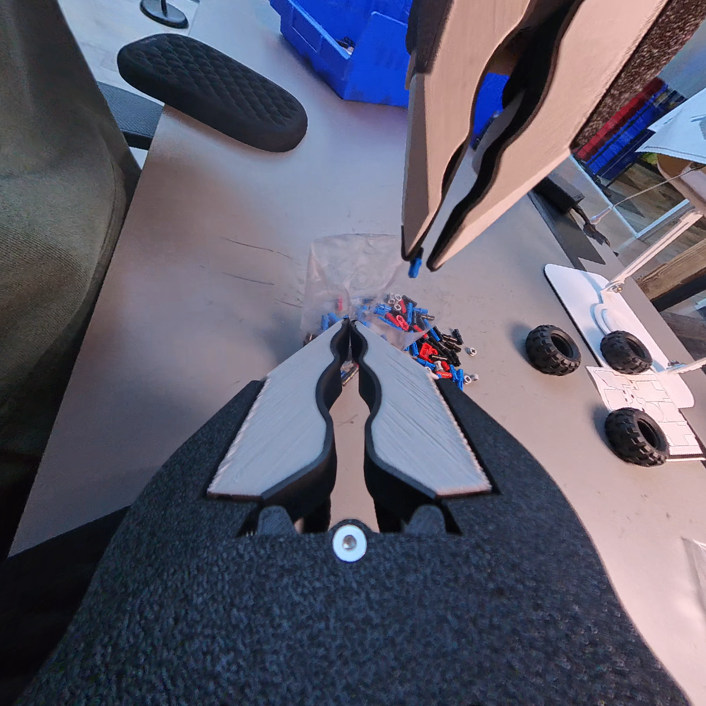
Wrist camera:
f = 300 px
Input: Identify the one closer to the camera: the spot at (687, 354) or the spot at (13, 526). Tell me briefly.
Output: It's the spot at (13, 526).
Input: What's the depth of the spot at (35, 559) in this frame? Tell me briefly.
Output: It's roughly 112mm from the lens.
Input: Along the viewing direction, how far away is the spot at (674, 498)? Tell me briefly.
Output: The camera is 287mm from the spot at (674, 498).
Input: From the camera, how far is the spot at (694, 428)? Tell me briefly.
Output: The spot at (694, 428) sits about 367mm away.
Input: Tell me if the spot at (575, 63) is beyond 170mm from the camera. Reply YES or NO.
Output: NO
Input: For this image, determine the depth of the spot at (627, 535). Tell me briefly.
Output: Depth: 244mm.
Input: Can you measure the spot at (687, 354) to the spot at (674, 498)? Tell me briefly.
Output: Estimated: 312mm.
